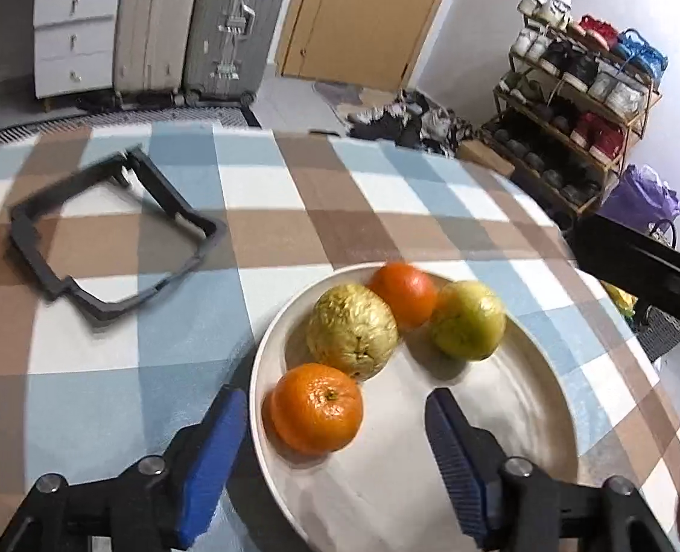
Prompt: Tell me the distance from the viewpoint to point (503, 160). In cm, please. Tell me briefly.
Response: Point (503, 160) lies at roughly 150.4 centimetres from the camera.

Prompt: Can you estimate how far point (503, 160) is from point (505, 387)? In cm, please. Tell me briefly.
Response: The straight-line distance between point (505, 387) and point (503, 160) is 154.3 centimetres.

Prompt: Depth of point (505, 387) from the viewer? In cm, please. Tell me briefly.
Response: Point (505, 387) appears at a camera distance of 22.7 centimetres.

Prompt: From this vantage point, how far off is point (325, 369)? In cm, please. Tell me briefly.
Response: The range from the camera to point (325, 369) is 16.2 centimetres.

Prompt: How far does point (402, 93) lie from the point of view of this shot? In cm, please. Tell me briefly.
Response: Along the camera's viewing axis, point (402, 93) is 222.0 centimetres out.

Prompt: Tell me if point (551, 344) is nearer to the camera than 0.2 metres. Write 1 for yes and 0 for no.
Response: 0

